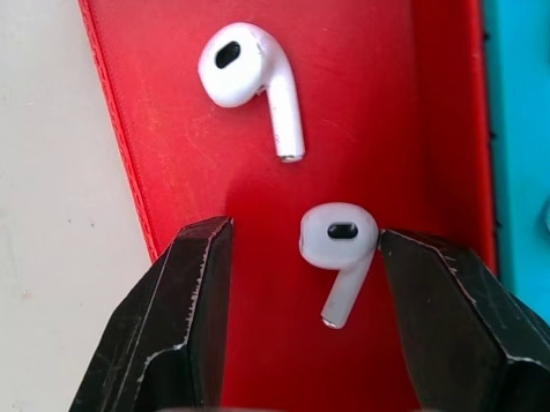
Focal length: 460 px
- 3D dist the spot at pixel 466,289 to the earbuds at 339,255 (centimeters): 3
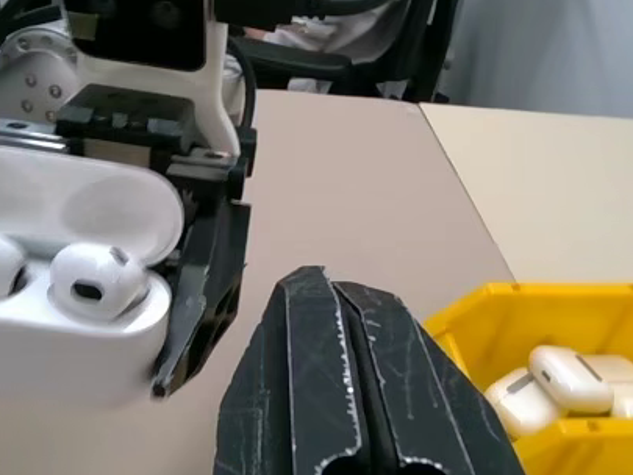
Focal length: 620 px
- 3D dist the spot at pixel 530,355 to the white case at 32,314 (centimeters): 32
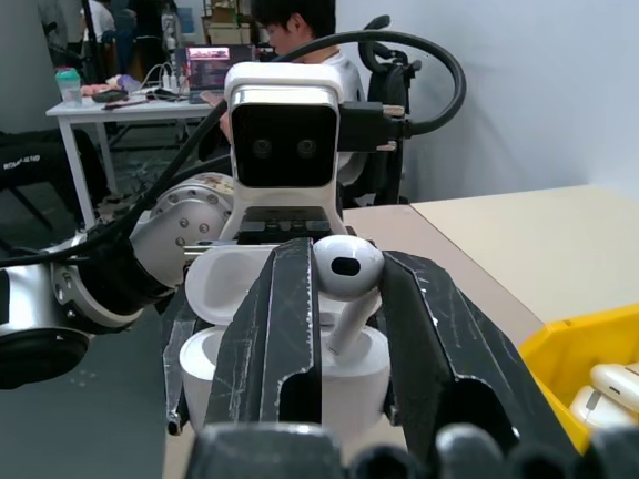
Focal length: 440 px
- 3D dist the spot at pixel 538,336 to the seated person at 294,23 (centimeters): 101
